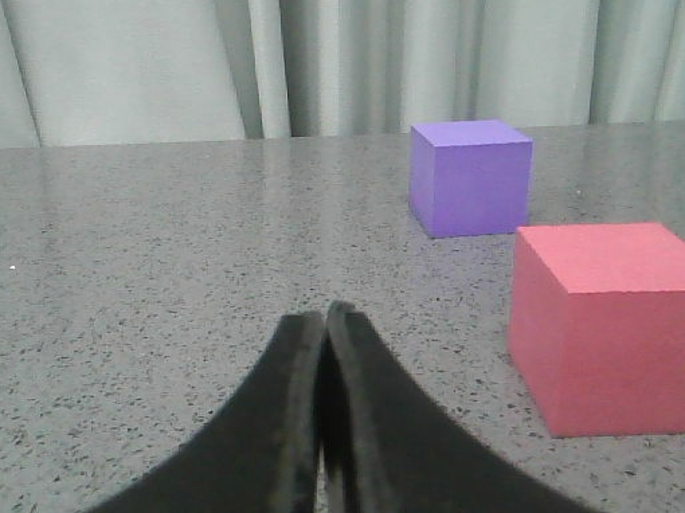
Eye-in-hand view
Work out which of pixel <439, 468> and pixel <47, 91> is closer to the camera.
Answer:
pixel <439, 468>
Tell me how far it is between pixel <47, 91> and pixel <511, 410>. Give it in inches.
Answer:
21.1
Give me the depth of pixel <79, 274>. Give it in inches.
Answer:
14.7
